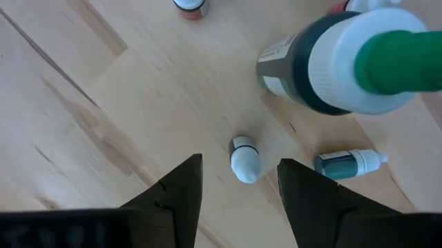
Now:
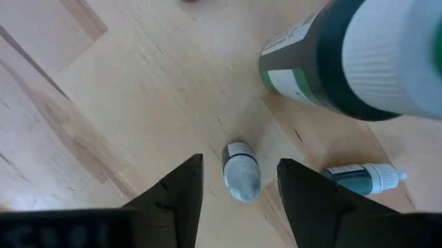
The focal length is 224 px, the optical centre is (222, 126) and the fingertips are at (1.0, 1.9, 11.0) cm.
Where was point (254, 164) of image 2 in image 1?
[255, 153]
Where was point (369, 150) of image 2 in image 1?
[355, 138]
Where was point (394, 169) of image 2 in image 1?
[377, 153]
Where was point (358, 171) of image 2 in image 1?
[345, 157]
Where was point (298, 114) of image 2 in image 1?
[292, 110]
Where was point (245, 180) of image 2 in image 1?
[248, 167]
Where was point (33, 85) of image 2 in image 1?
[69, 97]
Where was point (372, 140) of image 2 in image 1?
[358, 130]
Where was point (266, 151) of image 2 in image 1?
[266, 142]
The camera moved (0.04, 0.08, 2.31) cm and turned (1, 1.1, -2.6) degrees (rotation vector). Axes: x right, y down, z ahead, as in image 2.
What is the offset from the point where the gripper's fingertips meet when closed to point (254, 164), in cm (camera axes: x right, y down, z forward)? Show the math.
Match in image 1: (255, 153)
Lens distortion: small
With the camera's turn undone = (255, 153) rotated by (-1, -1.1, 2.6) degrees = (249, 158)
Parallax in y = 158 - 164 = -6 px, too small to triangulate
Depth: about 10.8 cm
Right of the camera = (x - centre x) * depth / focal length = (254 - 222) * 10.8 / 224 = 1.5 cm
Down from the camera = (y - centre y) * depth / focal length = (164 - 126) * 10.8 / 224 = 1.8 cm
Offset = (right, down, depth) - fingertips = (1.5, 1.8, 10.8) - (1.0, 1.9, 11.0) = (0.5, -0.1, -0.2) cm
Would the fingertips close on that exact spot? yes
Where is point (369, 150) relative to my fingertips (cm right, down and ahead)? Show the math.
Match in image 1: (355, 138)
Lens distortion: small
With the camera's turn undone = (355, 138) rotated by (-1, -1.1, 2.6) degrees = (349, 148)
Parallax in x = 349 - 369 = -20 px
Pixels from centre = 349 - 222 = 127 px
Depth = (focal length * move right - pixels from centre * move ahead) / parallax = (224 * 0.04 - 127 * 2.31) / (-20) = (8.96 - 293.37) / (-20) = -284.41 / (-20) = 14.2 cm
Right of the camera = (x - centre x) * depth / focal length = (369 - 222) * 14.2 / 224 = 9.3 cm
Down from the camera = (y - centre y) * depth / focal length = (150 - 126) * 14.2 / 224 = 1.5 cm
Offset = (right, down, depth) - fingertips = (9.3, 1.5, 14.2) - (1.0, 1.9, 11.0) = (8.3, -0.4, 3.2) cm
Would the fingertips close on that exact spot? no
